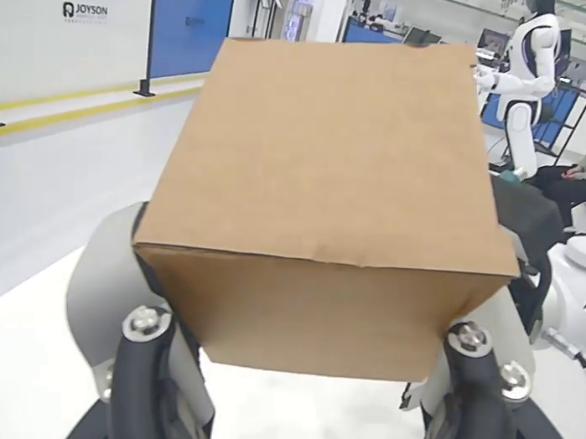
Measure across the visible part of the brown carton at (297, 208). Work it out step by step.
Real size ≈ 7.5 cm
Edge pixels: (149, 205), (495, 214)
Size in the image = √((495 − 149)² + (214 − 205)²) = 346 px
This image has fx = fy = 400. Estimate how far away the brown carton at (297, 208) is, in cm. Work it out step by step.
Distance from the camera = focal length × real size ÷ size in the image = 400 × 7.5 ÷ 346 = 8.7 cm
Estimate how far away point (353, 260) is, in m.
0.079
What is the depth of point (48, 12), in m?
2.155
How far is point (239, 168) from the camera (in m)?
0.095
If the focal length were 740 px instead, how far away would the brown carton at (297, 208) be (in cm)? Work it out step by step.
Distance from the camera = focal length × real size ÷ size in the image = 740 × 7.5 ÷ 346 = 16.0 cm
